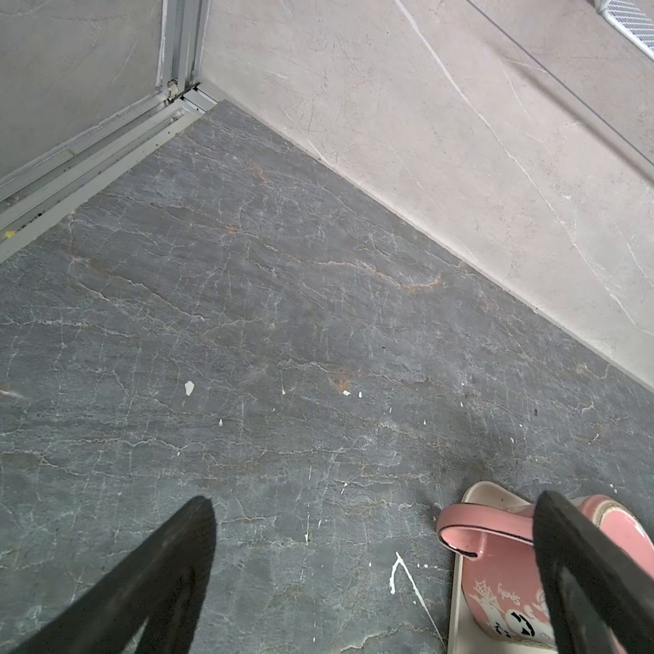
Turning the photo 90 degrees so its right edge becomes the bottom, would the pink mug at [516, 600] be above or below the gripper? Below
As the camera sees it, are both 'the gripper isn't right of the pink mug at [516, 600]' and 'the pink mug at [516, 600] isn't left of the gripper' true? Yes
